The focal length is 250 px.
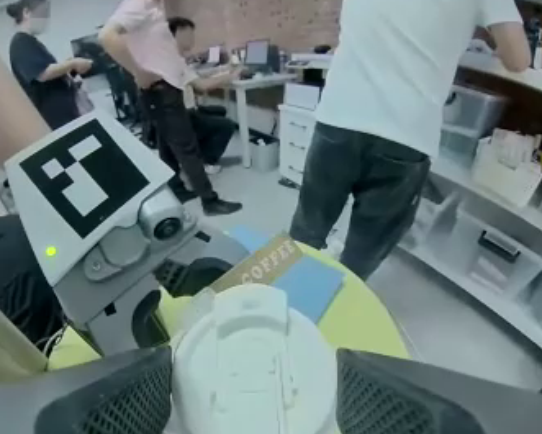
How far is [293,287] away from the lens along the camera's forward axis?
377 mm

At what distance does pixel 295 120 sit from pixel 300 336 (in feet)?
5.412

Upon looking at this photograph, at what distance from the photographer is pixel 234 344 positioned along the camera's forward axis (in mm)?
99

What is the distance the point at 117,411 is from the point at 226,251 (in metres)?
0.135

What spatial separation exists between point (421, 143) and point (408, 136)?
3.9 centimetres

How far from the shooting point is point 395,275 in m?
1.169

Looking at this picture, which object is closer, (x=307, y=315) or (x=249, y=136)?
(x=307, y=315)

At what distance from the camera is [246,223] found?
5.214ft

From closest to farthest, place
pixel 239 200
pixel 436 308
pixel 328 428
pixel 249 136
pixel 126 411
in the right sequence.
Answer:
pixel 126 411, pixel 328 428, pixel 436 308, pixel 239 200, pixel 249 136

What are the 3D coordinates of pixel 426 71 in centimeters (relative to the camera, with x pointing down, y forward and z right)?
(-32.1, 45.7, 34.1)

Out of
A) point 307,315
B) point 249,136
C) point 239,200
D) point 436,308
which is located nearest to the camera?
point 307,315

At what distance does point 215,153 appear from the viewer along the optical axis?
2.017m

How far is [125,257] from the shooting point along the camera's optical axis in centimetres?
13.3

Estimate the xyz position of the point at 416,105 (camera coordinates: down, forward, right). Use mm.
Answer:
(-252, 495, 328)

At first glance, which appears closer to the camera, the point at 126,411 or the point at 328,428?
the point at 126,411

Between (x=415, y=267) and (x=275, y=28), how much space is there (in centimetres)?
228.4

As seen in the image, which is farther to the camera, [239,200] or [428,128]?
[239,200]

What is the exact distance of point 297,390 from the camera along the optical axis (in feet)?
0.295

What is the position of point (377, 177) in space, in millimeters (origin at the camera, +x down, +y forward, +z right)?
(-102, 609, 272)

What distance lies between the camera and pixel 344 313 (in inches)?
13.70

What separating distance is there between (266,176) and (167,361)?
198.7 centimetres

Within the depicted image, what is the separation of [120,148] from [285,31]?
2443 millimetres

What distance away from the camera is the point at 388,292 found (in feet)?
3.622
